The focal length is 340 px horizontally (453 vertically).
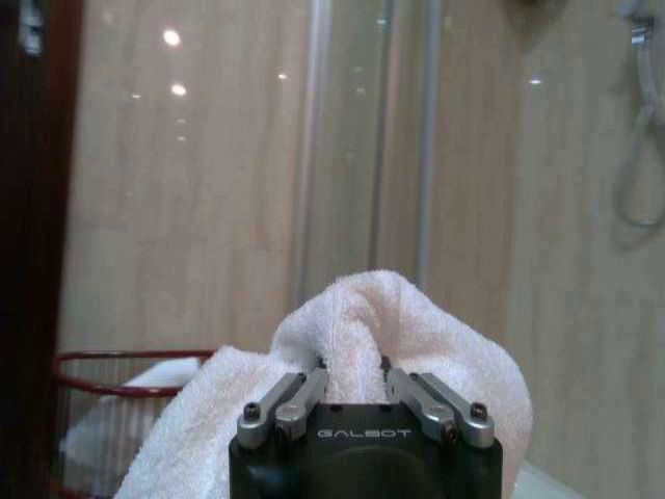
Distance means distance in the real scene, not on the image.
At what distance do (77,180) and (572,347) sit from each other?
1.440 metres

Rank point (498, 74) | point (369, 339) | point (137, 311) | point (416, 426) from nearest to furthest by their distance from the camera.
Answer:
point (416, 426) < point (369, 339) < point (137, 311) < point (498, 74)

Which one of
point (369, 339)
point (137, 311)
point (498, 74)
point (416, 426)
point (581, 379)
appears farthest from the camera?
point (498, 74)

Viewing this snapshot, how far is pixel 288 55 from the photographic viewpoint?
3.153 ft

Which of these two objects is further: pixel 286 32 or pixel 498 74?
pixel 498 74

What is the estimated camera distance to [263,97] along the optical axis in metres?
0.931

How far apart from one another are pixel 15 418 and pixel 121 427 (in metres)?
0.303

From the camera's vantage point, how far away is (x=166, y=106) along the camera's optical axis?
32.59 inches

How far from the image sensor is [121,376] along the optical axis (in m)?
0.761

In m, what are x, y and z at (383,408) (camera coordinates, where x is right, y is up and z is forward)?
(0.021, -0.052, 0.149)

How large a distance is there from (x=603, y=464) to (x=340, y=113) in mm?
1098

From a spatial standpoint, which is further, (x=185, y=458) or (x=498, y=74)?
(x=498, y=74)

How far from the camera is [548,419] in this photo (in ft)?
3.708

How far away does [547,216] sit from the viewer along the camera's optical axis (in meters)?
1.217

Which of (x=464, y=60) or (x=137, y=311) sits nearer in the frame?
(x=137, y=311)

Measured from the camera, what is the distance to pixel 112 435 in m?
0.582

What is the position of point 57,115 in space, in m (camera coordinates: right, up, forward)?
(-0.605, 0.221, 0.721)

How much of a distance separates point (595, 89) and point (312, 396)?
4.563 feet

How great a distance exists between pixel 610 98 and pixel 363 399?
52.46 inches

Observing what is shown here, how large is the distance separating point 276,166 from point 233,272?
0.825ft

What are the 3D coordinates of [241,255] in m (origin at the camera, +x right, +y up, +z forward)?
(-0.257, -0.004, 0.904)

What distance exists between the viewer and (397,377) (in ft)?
0.544

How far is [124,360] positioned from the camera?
75.9 centimetres
